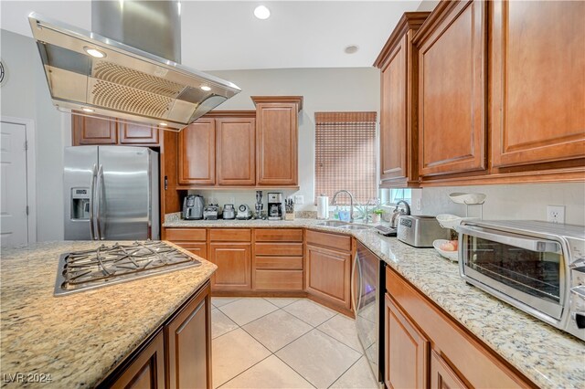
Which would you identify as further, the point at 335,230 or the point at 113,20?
the point at 335,230

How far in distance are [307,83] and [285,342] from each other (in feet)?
9.94

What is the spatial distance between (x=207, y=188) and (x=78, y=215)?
1368 mm

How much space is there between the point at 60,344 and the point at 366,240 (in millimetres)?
1613

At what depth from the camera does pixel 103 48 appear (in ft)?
2.95

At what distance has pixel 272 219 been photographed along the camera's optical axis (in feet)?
9.70

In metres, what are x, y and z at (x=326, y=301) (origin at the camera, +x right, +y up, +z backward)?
(0.36, -1.14, -2.43)

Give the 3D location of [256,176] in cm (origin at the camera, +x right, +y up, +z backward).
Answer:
(-45, 22, -289)

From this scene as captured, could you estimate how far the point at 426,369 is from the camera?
926 mm

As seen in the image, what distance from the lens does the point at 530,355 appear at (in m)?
0.56

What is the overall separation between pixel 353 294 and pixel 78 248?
213 centimetres

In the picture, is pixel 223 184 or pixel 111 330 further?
pixel 223 184

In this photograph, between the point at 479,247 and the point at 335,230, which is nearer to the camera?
the point at 479,247

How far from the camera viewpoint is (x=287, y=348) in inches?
71.3

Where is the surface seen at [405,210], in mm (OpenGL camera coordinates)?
(1096, -155, -2225)

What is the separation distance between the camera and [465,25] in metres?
1.11

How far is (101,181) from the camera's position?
7.91ft

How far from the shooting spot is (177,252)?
54.1 inches

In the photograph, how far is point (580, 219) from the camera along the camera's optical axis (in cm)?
88

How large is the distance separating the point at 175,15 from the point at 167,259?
1.38 meters

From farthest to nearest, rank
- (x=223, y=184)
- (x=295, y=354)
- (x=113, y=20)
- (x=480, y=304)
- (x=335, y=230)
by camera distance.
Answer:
(x=223, y=184), (x=335, y=230), (x=295, y=354), (x=113, y=20), (x=480, y=304)

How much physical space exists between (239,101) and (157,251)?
8.13 feet

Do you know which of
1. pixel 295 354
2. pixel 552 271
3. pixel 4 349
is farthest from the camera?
pixel 295 354
